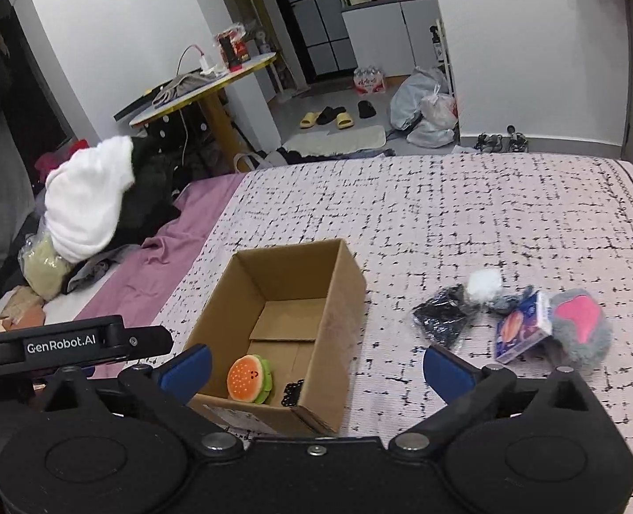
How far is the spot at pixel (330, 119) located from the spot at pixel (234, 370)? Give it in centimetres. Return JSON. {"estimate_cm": 204.2}
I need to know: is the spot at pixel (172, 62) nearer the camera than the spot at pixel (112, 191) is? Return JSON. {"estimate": false}
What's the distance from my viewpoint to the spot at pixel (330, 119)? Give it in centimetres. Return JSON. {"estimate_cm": 208.0}
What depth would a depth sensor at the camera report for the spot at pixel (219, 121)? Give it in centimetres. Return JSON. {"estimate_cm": 105.8}
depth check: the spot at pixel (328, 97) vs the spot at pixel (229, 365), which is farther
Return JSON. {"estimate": "spot at pixel (328, 97)"}
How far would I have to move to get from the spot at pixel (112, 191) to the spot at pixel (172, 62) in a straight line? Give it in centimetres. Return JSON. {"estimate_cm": 123.9}
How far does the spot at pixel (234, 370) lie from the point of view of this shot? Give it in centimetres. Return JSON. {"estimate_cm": 34.0}
